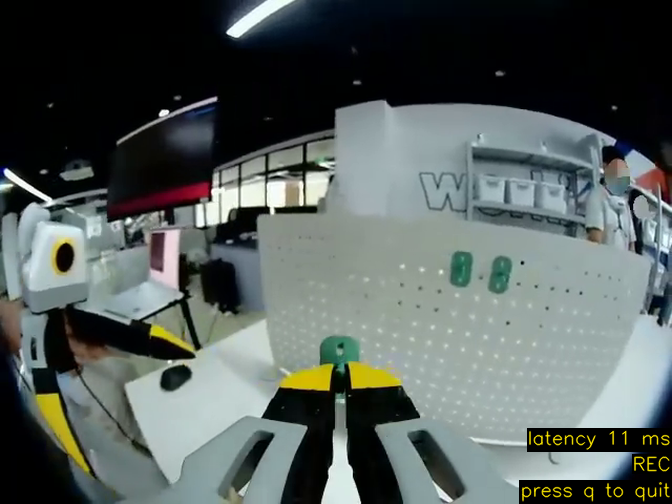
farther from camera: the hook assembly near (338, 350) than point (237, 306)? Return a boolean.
False
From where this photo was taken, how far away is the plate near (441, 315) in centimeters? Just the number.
26.3
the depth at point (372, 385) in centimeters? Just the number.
8.2
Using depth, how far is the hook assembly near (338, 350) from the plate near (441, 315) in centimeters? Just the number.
18.9
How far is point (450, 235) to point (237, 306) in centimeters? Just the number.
274.3
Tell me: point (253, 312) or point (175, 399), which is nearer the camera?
point (175, 399)
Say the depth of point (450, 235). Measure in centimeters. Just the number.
24.0
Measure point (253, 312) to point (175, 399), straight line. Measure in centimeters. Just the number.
225.2
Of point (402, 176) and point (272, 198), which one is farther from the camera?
point (272, 198)
